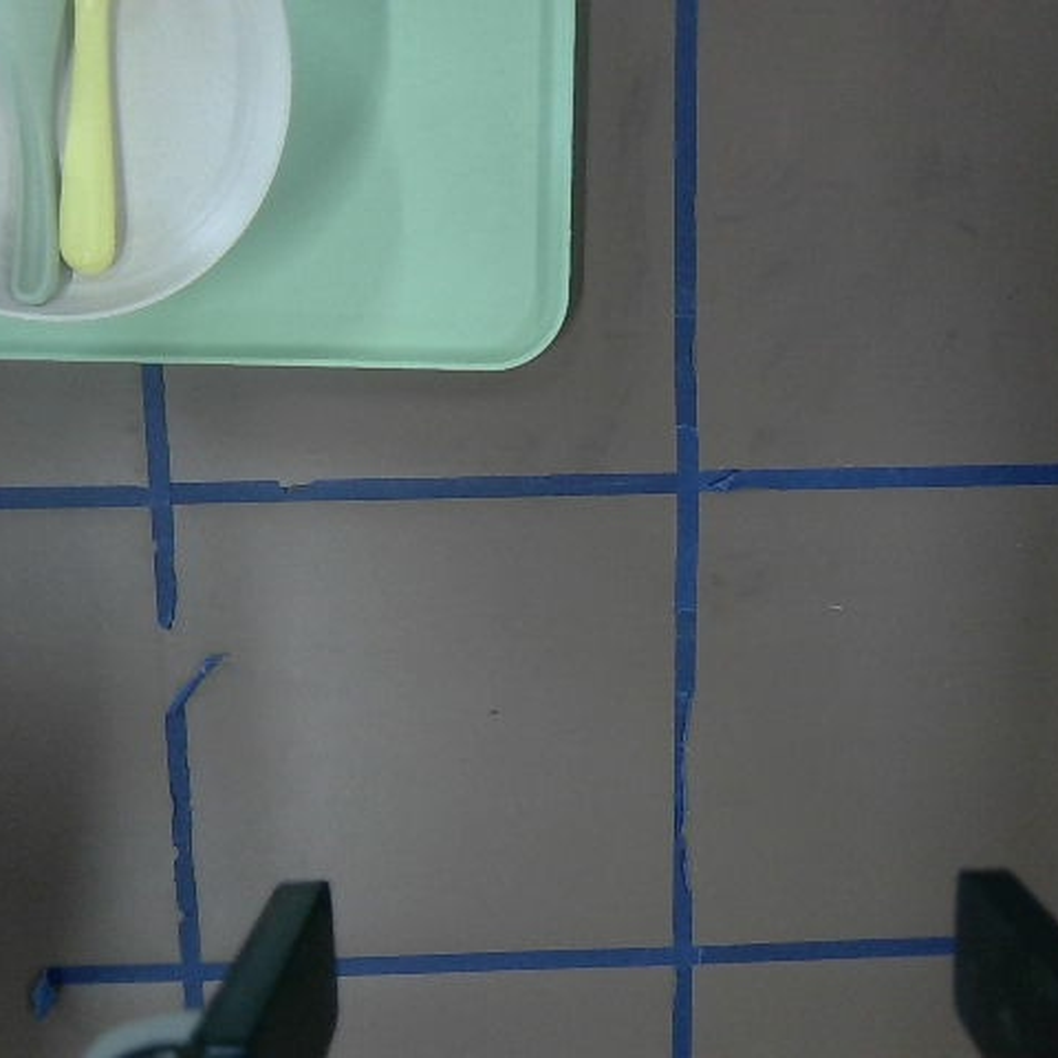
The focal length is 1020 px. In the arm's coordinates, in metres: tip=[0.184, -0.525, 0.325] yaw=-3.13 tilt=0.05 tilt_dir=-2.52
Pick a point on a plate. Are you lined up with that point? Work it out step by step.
Plate: at (201, 65)
Going straight down, the gripper lands at: (565, 602)
Gap right in the picture ≈ -0.153 m
Gap up in the picture ≈ 0.245 m
Picture right, in the arm's axes = (cos(yaw), sin(yaw)) = (cos(-3.13), sin(-3.13)) = (-1.000, -0.012)
Picture up, in the arm's axes = (-sin(yaw), cos(yaw)) = (0.012, -1.000)
Move = gap right × picture right + gap up × picture up = -0.153 × (-1.000, -0.012) + 0.245 × (0.012, -1.000) = (0.156, -0.243) m
New position = tip + move = (0.184, -0.525) + (0.156, -0.243) = (0.340, -0.768) m
Distance to move = √(0.156² + (-0.243)²) = 0.289 m
Lined up (within 0.02 m)? 0.289 ≥ 0.02, so no
